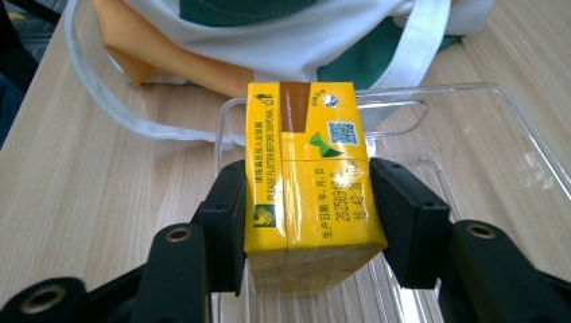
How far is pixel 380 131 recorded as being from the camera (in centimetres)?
24.2

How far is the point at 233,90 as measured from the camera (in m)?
0.227

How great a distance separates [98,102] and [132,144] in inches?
2.30

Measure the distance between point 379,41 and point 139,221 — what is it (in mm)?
253

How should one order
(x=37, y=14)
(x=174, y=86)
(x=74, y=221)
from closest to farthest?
1. (x=74, y=221)
2. (x=174, y=86)
3. (x=37, y=14)

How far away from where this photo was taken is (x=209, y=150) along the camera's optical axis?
22.8 cm

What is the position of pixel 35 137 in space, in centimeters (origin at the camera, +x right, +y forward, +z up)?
(-19.6, 22.9, 1.8)

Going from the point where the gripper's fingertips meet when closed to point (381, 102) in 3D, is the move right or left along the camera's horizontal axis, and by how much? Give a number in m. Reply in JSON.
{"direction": "right", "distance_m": 0.046}

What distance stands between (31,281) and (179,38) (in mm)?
179

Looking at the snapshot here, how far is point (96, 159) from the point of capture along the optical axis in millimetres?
221

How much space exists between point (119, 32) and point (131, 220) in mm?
129

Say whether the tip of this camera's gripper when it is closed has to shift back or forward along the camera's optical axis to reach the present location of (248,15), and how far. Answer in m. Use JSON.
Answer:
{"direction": "forward", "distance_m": 0.058}

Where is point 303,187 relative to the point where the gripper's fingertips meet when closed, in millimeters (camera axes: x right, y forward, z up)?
(-4, -34, 0)

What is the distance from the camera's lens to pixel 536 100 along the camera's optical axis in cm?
26.7

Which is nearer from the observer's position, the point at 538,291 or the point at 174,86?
the point at 538,291

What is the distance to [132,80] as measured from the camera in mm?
238

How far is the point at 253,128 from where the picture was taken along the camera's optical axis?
86 millimetres

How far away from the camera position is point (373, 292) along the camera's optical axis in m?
0.179

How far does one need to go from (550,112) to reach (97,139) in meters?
0.388

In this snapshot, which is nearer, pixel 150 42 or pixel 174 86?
pixel 150 42

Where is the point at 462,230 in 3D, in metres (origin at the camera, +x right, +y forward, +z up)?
(0.038, 0.063, -0.015)

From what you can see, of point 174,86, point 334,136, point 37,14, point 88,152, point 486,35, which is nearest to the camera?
point 334,136

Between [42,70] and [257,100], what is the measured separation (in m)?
0.282

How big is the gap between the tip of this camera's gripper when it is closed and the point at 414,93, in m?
0.092

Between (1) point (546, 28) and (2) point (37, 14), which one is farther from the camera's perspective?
(2) point (37, 14)

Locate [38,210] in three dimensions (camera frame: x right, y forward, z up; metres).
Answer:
(-0.169, 0.199, -0.034)

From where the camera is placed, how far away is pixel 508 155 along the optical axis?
0.771 feet
